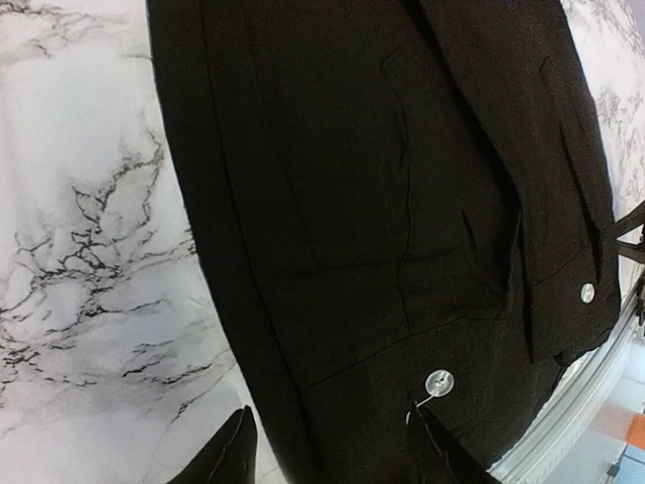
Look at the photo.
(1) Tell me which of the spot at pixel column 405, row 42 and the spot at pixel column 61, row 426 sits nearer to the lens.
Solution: The spot at pixel column 61, row 426.
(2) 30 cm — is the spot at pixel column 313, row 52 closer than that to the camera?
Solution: Yes.
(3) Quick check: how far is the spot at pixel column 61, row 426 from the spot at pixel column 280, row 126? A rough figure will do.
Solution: Approximately 13 cm.
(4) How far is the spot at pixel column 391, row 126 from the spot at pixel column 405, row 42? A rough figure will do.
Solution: Approximately 4 cm.
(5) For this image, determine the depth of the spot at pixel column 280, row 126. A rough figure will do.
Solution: Approximately 10 cm.
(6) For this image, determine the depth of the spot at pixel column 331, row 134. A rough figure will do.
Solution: Approximately 11 cm.
